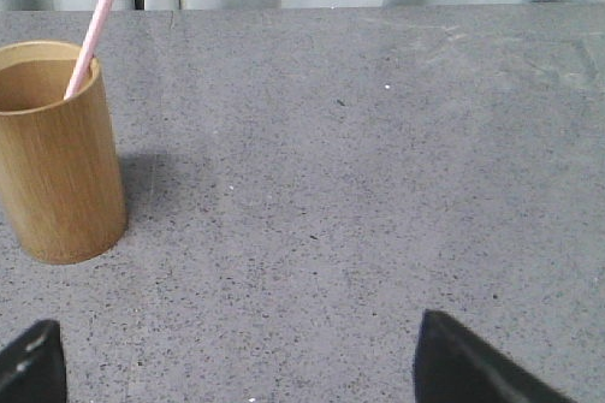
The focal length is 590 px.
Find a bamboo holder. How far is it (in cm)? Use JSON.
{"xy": [46, 144], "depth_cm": 33.6}
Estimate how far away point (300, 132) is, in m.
0.52
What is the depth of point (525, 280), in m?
0.40
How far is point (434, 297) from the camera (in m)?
0.39
